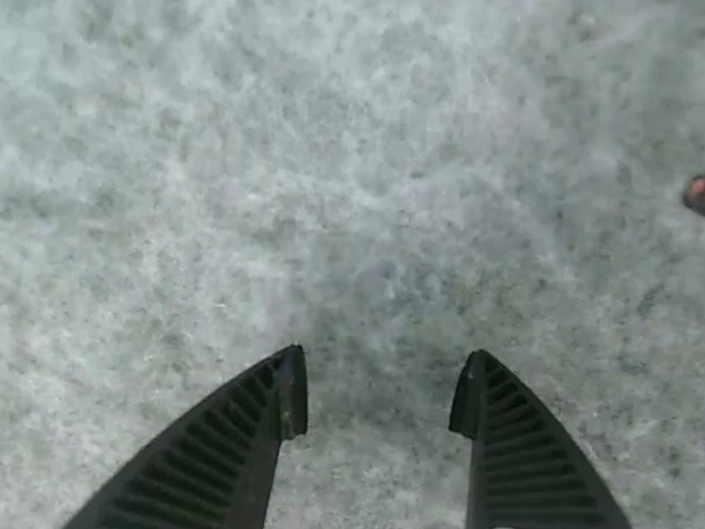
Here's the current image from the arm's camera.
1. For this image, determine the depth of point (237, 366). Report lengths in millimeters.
123 mm
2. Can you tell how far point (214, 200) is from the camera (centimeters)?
11.7 cm
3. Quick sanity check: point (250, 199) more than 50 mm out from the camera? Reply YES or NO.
YES
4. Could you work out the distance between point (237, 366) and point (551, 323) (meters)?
0.069 m
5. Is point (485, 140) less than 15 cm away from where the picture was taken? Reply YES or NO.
YES
